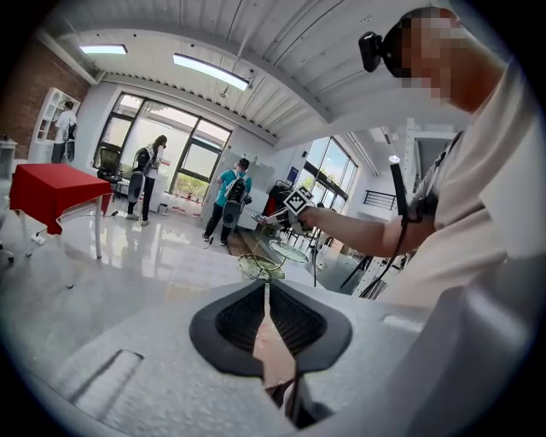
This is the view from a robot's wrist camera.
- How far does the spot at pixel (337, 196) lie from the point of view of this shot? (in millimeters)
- Around 5437 millimeters.
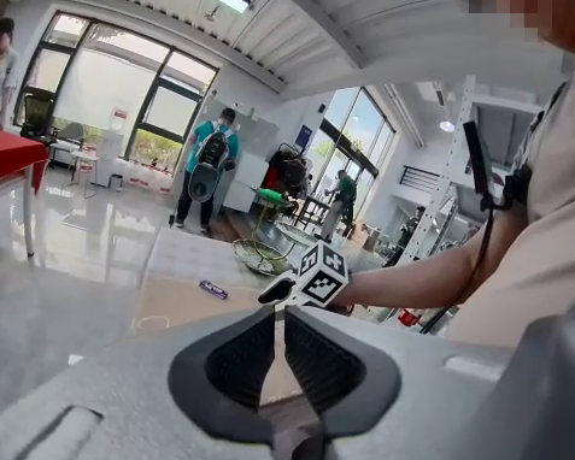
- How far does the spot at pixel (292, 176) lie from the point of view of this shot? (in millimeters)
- Around 3358 millimeters.
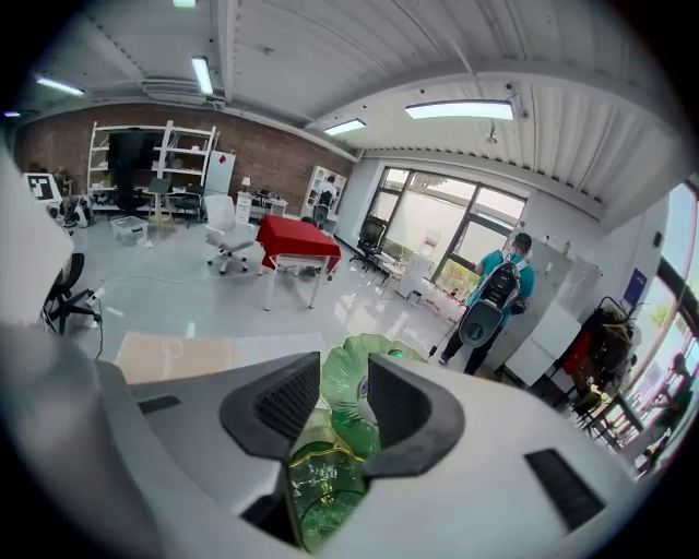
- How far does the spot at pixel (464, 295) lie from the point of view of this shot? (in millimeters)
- Around 2631 millimeters.
